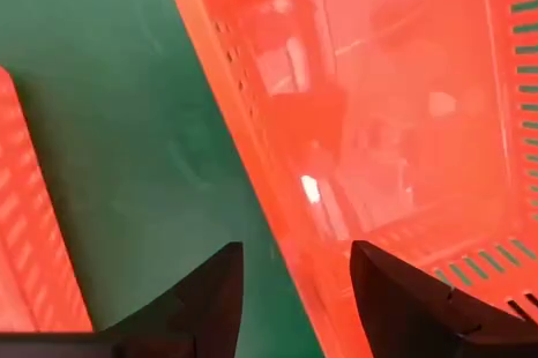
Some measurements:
Point to an orange basket, then give the depth in m.
column 410, row 132, 0.140m
